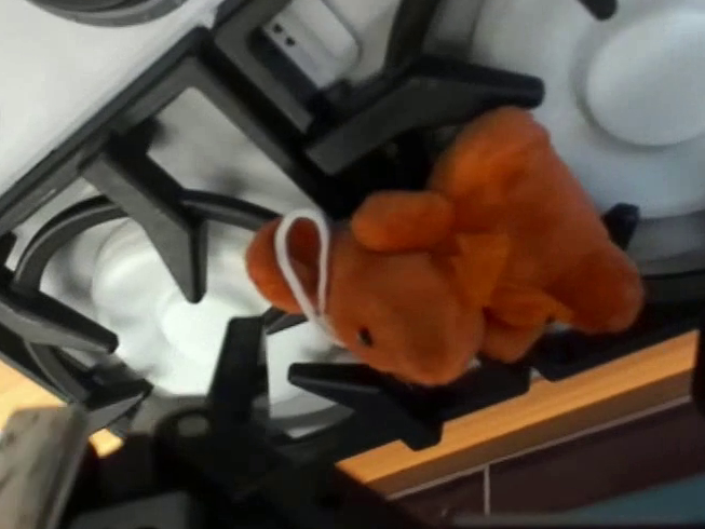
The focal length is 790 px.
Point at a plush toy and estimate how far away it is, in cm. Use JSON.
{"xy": [474, 259], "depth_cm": 14.9}
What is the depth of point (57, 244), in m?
0.210
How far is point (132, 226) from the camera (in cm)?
20.8
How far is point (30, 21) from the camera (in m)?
0.180
